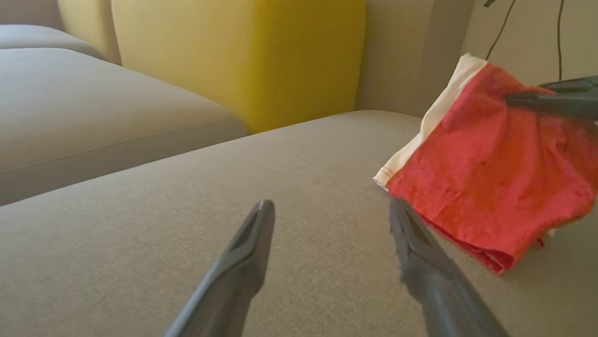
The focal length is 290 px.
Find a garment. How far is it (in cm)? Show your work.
Pixel: (485, 171)
Edges: (442, 119), (569, 222)
Span in the image = sqrt((569 - 442)**2 + (222 - 119)**2) = 164 px
Physical span ~ 13.5 cm
Distance = focal length * physical span / span in the image = 290 * 13.5 / 164 = 23.9 cm
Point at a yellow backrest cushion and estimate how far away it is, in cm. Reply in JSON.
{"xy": [234, 32], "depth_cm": 64.5}
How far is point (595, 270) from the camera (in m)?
0.259
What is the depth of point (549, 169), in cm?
25.0
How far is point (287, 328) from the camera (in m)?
0.169
